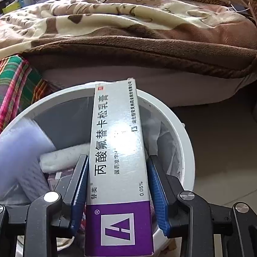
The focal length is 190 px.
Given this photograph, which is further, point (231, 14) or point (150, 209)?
point (231, 14)

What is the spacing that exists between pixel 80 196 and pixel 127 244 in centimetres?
3.4

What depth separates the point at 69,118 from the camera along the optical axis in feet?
0.894

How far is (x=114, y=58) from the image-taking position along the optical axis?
0.462 meters

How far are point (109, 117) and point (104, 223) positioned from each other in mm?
72

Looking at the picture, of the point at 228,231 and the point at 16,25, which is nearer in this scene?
the point at 228,231

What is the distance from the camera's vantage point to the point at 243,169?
664mm

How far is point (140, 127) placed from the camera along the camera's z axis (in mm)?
123

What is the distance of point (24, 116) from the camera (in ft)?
0.772

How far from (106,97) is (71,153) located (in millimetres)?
149

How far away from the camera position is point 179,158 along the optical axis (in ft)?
0.590

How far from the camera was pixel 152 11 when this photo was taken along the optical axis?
21.61 inches

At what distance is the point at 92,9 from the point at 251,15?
649mm

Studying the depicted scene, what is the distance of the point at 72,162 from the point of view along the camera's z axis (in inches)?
10.10

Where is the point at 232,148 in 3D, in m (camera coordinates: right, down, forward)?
(0.457, 0.096, 0.733)

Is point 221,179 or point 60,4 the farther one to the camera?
point 60,4

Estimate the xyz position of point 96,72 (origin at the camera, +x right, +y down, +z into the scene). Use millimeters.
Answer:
(-85, -150, 486)
